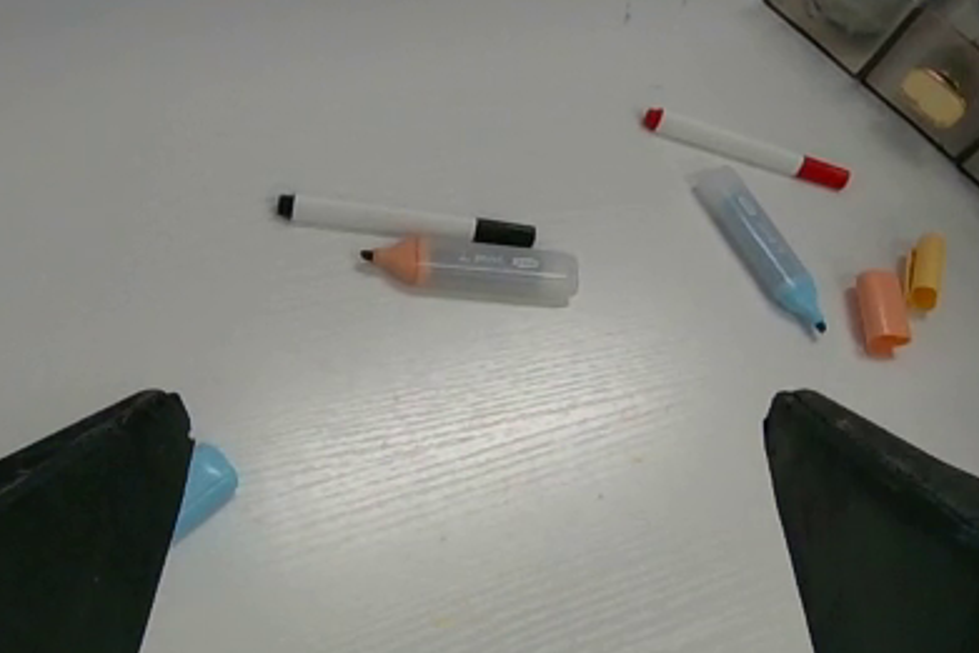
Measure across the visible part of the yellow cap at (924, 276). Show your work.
Real span: about 4.2 cm
Endpoints: (919, 308), (931, 234)
Span in pixels = sqrt((931 - 919)^2 + (308 - 234)^2) = 75 px
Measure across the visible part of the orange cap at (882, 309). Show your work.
Real span: about 4.4 cm
Endpoints: (875, 272), (891, 356)
Span in pixels = sqrt((891 - 875)^2 + (356 - 272)^2) = 86 px
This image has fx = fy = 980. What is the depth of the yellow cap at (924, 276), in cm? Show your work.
Distance = focal length * real span / span in pixels = 980 * 4.2 / 75 = 54.9 cm
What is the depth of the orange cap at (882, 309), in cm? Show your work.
Distance = focal length * real span / span in pixels = 980 * 4.4 / 86 = 50.1 cm
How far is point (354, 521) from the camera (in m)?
0.395
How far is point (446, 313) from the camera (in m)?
0.449
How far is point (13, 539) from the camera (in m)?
0.100
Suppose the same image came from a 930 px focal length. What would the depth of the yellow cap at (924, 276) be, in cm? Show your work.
Distance = focal length * real span / span in pixels = 930 * 4.2 / 75 = 52.1 cm
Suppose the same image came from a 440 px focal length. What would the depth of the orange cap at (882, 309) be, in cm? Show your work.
Distance = focal length * real span / span in pixels = 440 * 4.4 / 86 = 22.5 cm
